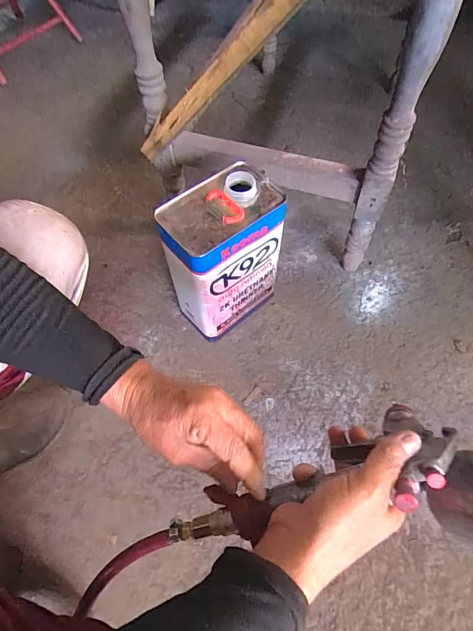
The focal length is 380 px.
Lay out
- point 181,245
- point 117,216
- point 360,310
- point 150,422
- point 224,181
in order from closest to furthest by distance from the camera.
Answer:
point 150,422
point 181,245
point 224,181
point 360,310
point 117,216

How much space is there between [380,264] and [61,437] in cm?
66.0

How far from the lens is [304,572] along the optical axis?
23.2 cm

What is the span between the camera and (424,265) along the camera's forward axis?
29.79 inches

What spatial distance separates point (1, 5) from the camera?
1156 millimetres

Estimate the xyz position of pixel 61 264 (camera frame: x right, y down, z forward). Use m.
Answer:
(-0.177, -0.051, 0.390)

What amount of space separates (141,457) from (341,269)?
1.637ft

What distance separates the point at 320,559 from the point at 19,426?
52.4 cm

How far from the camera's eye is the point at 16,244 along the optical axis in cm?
37.6

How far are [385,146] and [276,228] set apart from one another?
0.569 feet

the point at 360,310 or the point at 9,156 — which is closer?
the point at 360,310

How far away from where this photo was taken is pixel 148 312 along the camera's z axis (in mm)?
717

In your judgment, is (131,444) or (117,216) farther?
(117,216)

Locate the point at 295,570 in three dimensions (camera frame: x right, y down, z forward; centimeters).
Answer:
(3.7, 16.1, 23.3)

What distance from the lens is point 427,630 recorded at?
0.482 metres

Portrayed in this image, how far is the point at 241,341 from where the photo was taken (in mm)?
684

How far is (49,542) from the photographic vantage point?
54.5 cm

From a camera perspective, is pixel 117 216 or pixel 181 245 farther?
pixel 117 216

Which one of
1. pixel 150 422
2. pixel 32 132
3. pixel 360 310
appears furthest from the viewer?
pixel 32 132

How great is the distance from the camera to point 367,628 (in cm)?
48.3

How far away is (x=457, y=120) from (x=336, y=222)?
64.2 centimetres

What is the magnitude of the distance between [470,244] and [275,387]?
1.675 ft

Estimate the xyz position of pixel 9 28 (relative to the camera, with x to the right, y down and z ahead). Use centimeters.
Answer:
(-68.9, -86.7, 120.2)
